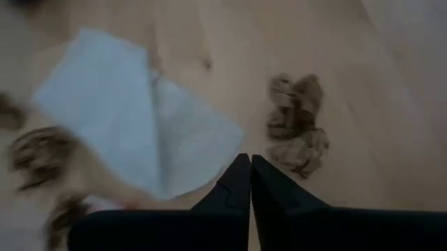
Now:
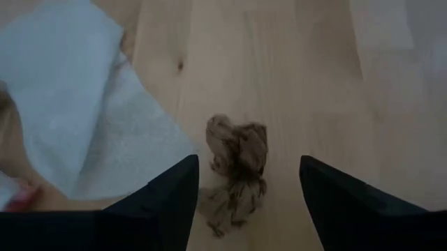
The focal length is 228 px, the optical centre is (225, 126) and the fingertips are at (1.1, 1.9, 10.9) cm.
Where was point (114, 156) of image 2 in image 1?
[181, 157]
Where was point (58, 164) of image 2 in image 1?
[142, 175]
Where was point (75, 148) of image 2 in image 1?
[149, 158]
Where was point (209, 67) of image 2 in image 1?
[233, 57]
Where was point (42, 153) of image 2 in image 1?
[126, 170]
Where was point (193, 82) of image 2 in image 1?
[224, 74]
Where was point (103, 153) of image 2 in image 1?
[170, 158]
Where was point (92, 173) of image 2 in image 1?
[169, 175]
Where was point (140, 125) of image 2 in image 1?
[193, 125]
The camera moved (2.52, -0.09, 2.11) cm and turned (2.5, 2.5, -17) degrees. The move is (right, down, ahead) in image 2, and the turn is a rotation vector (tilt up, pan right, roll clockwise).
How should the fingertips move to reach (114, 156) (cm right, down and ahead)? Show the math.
In image 1: (181, 157)
Lens distortion: small
Corrected for the turn = (181, 157) rotated by (-2.5, -2.5, 17) degrees = (162, 151)
Disparity in x = 162 − 114 = 48 px
Pixels from centre = 162 − 225 = -63 px
Depth = (focal length × move right − pixels from centre × move ahead) / disparity = (228 × 2.52 − (-63) × 2.11) / 48 = (574.56 − (-132.93)) / 48 = 707.49 / 48 = 14.7 cm
Right of the camera = (x − centre x) × depth / focal length = (114 − 225) × 14.7 / 228 = -7.2 cm
Down from the camera = (y − centre y) × depth / focal length = (156 − 126) × 14.7 / 228 = 1.9 cm
From the fingertips = (right, down, depth) − fingertips = (-7.2, 1.9, 14.7) − (1.1, 1.9, 10.9) = (-8.3, 0.0, 3.8) cm
Between the fingers? no
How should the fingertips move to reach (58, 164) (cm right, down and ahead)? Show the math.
In image 1: (142, 175)
Lens distortion: small
Corrected for the turn = (142, 175) rotated by (-2.5, -2.5, 17) degrees = (117, 158)
Disparity in x = 117 − 58 = 59 px
Pixels from centre = 117 − 225 = -108 px
Depth = (focal length × move right − pixels from centre × move ahead) / disparity = (228 × 2.52 − (-108) × 2.11) / 59 = (574.56 − (-227.88)) / 59 = 802.44 / 59 = 13.6 cm
Right of the camera = (x − centre x) × depth / focal length = (58 − 225) × 13.6 / 228 = -10.0 cm
Down from the camera = (y − centre y) × depth / focal length = (164 − 126) × 13.6 / 228 = 2.3 cm
From the fingertips = (right, down, depth) − fingertips = (-10.0, 2.3, 13.6) − (1.1, 1.9, 10.9) = (-11.1, 0.4, 2.7) cm
Between the fingers? no
